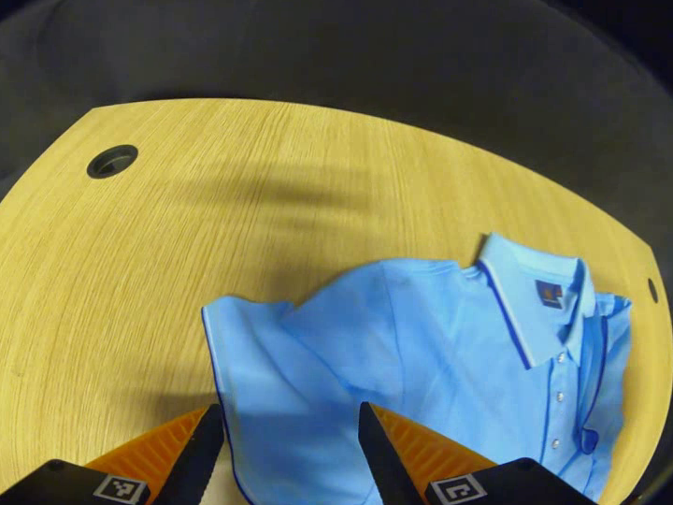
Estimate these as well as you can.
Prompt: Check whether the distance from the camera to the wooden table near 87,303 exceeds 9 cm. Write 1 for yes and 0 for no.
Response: 1

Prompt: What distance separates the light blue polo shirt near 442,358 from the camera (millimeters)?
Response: 169 mm

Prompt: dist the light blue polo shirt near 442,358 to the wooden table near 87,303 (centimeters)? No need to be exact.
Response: 23 cm

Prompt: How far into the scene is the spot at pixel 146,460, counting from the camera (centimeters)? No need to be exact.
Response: 7 cm

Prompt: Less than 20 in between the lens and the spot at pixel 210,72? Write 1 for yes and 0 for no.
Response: 1

